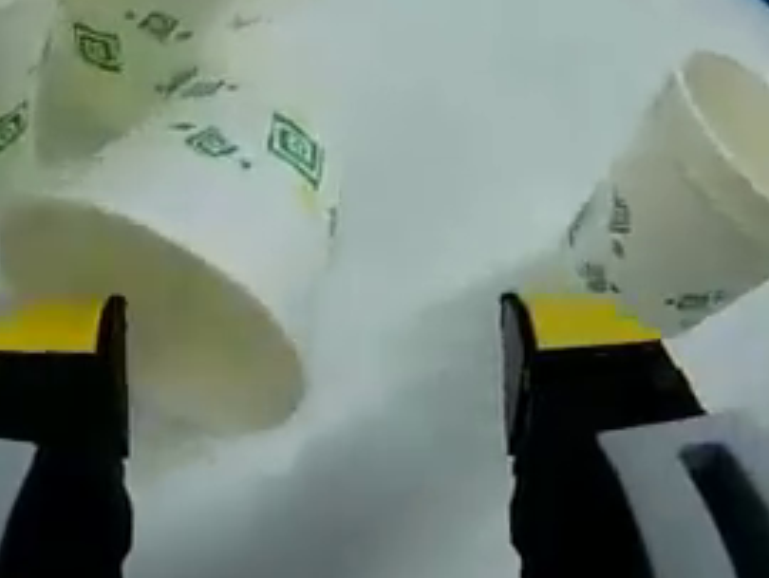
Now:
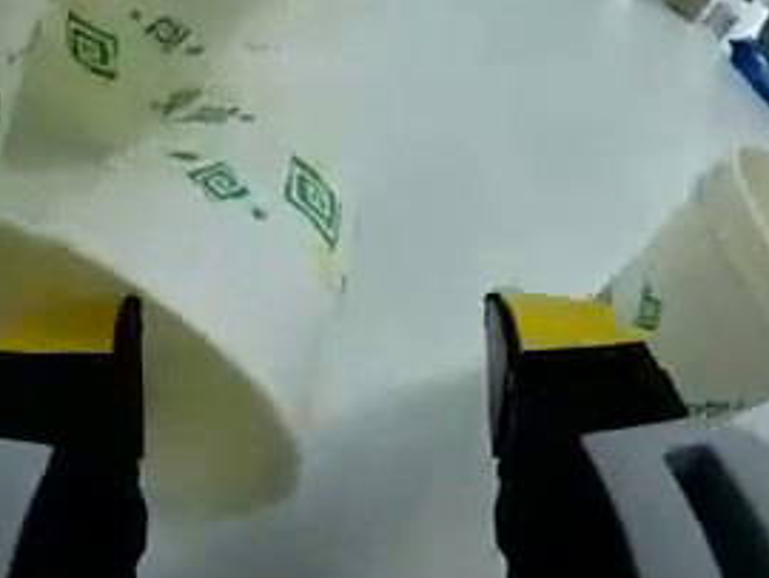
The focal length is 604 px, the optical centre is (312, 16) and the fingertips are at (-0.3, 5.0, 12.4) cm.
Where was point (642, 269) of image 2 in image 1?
[610, 185]
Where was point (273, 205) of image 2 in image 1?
[258, 157]
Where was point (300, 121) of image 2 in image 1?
[285, 82]
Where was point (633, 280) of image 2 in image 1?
[605, 194]
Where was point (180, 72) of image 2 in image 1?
[175, 56]
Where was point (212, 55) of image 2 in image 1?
[199, 38]
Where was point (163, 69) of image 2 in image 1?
[161, 56]
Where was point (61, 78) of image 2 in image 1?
[75, 78]
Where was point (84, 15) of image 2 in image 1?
[86, 22]
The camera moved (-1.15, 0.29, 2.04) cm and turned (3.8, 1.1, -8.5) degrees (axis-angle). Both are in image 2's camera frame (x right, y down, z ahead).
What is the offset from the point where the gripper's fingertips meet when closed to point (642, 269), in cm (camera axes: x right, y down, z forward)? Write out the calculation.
Same point in image 1: (610, 185)
Lens distortion: too large to triangulate
Estimated depth ≈ 13.3 cm
Right of the camera ≈ 8.8 cm
Down from the camera ≈ 6.7 cm
From the fingertips = (right, down, depth) - fingertips = (8.8, 6.7, 13.3) - (-0.3, 5.0, 12.4) = (9.1, 1.7, 0.9) cm
Would the fingertips close on that exact spot? no
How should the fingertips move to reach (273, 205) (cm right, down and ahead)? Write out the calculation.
Same point in image 1: (258, 157)
Lens distortion: small
Corrected for the turn = (258, 157) rotated by (-3.8, -1.1, 8.5) degrees = (222, 190)
Parallax in x = 222 - 273 = -51 px
Pixels from centre = 222 - 312 = -90 px
Depth = (focal length × move right - pixels from centre × move ahead) / parallax = (604 × (-1.15) - (-90) × 2.04) / (-51) = (-694.6 - (-183.6)) / (-51) = -511 / (-51) = 10.0 cm
Right of the camera = (x - centre x) × depth / focal length = (273 - 312) × 10.0 / 604 = -0.6 cm
Down from the camera = (y - centre y) × depth / focal length = (205 - 16) × 10.0 / 604 = 3.1 cm
From the fingertips = (right, down, depth) - fingertips = (-0.6, 3.1, 10.0) - (-0.3, 5.0, 12.4) = (-0.3, -1.9, -2.4) cm
Would the fingertips close on that exact spot? maybe
